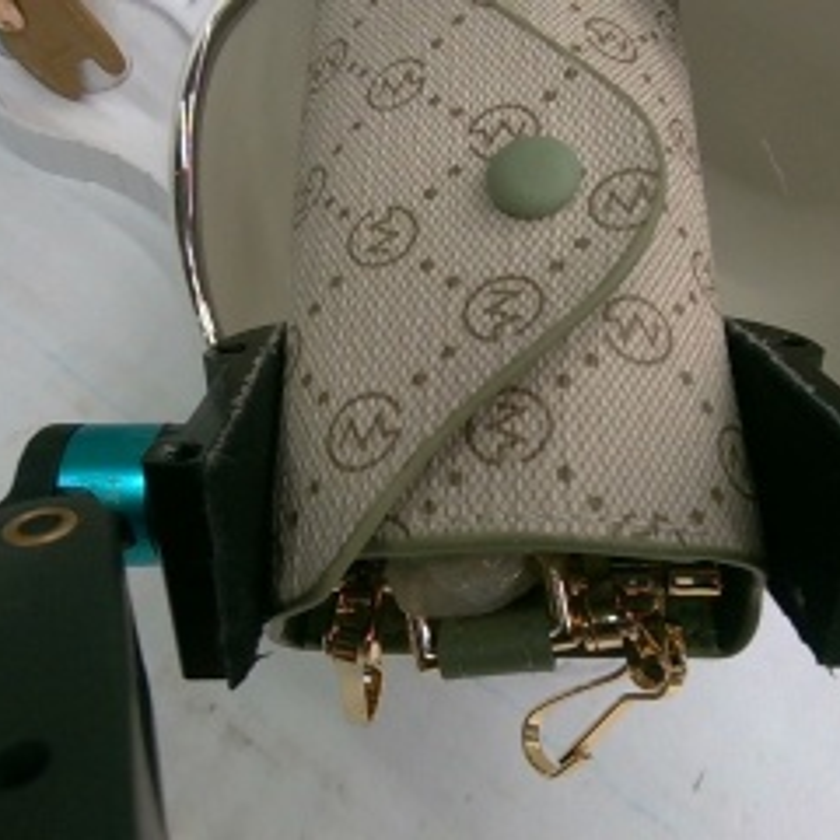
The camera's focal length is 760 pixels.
### From this photo, how wide is the grey-green snap at (533,169)? I need it in centimeters. Reply in plain English.
Just about 1.2 cm.

### Depth of the grey-green snap at (533,169) from the viewer? I need it in centimeters. Reply in plain English.
9.3 cm.

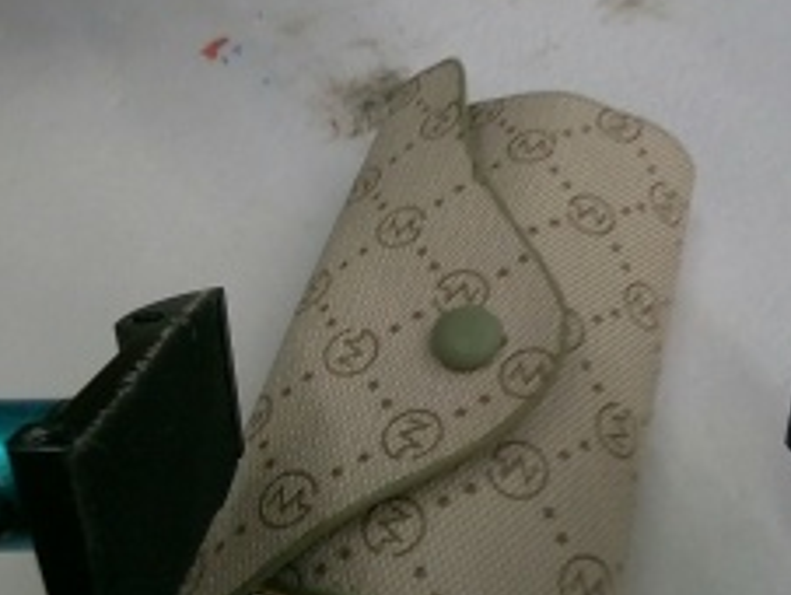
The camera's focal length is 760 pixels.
### Depth of the grey-green snap at (467,334) from the viewer? I need it in centimeters. Reply in plain English.
10.9 cm.

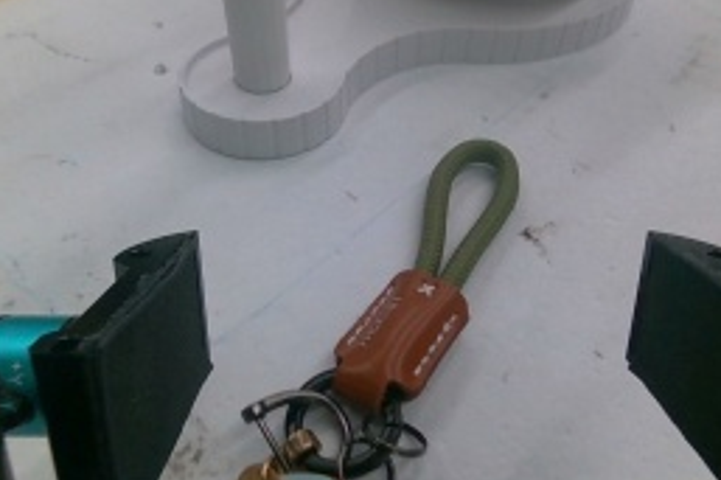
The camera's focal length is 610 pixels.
### Depth of the white stand at (382,21) from the viewer? I need it in centimeters. Reply in plain English.
24.3 cm.

